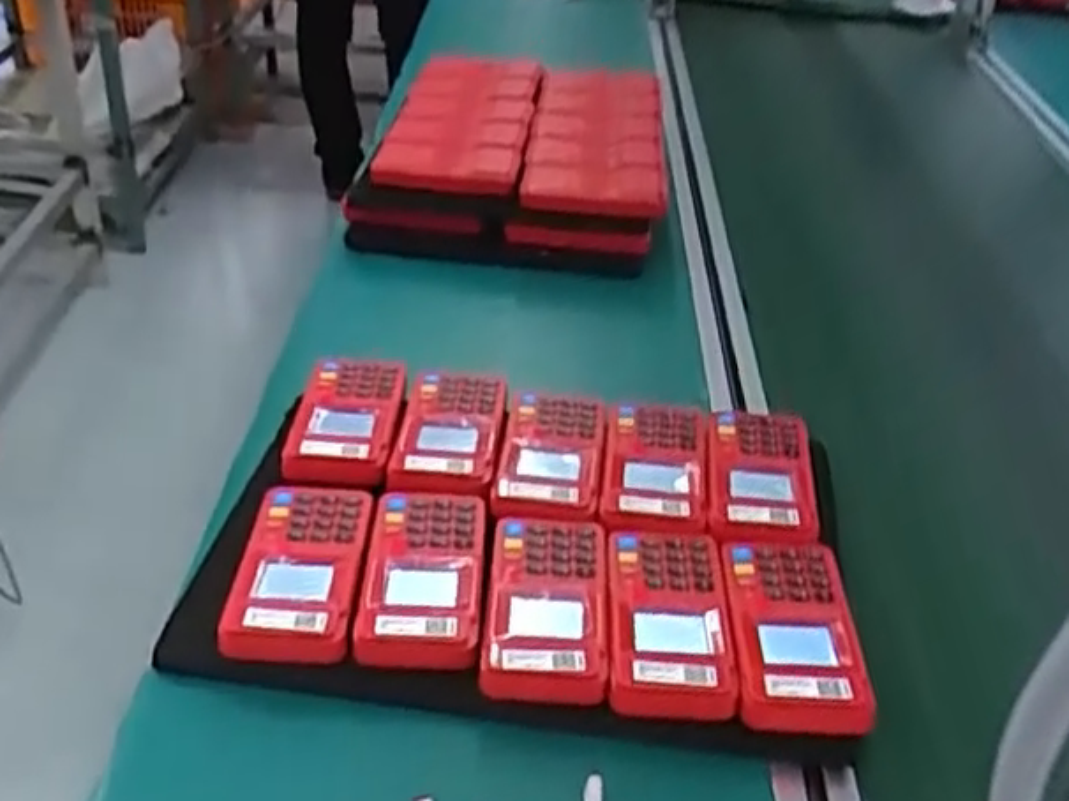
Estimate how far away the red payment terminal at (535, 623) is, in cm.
57.4
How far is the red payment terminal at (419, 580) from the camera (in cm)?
58.5
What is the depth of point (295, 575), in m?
0.573
